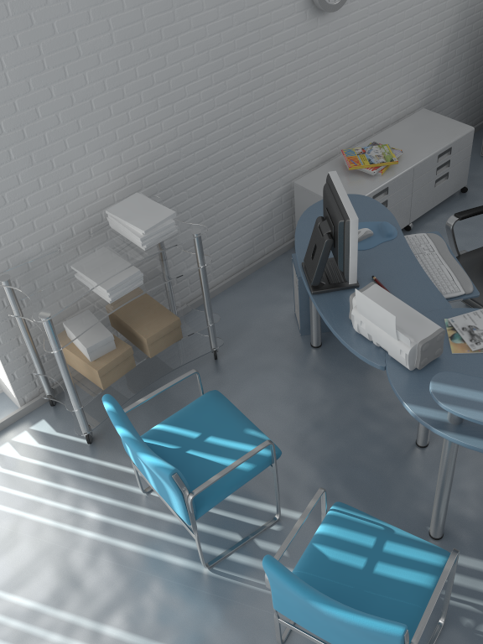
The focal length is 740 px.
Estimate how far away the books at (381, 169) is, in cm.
451.6
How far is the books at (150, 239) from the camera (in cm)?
345.0
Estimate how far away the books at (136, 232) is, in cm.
341.7
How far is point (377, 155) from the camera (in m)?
4.47
